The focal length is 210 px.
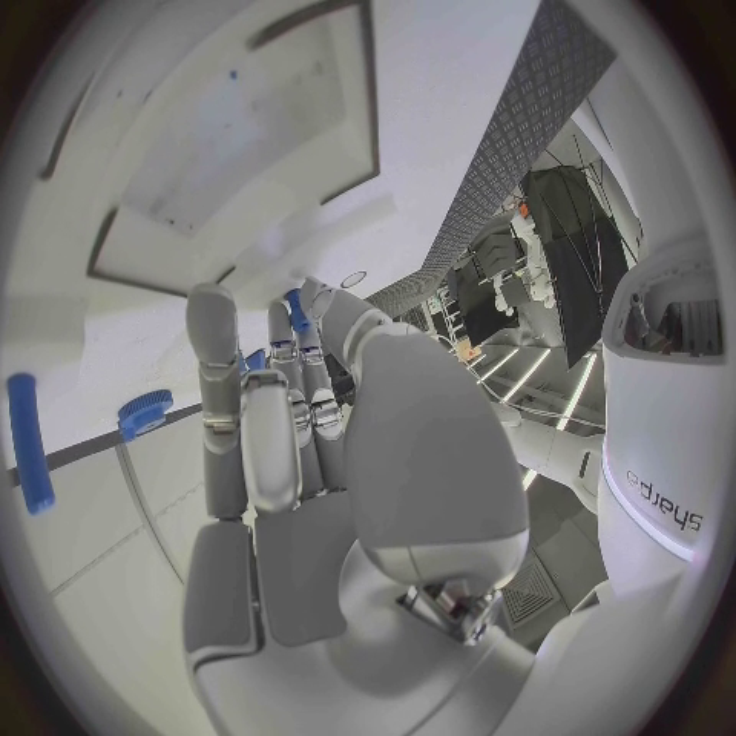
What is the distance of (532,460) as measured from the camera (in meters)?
0.343

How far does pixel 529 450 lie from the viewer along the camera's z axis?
0.350 m
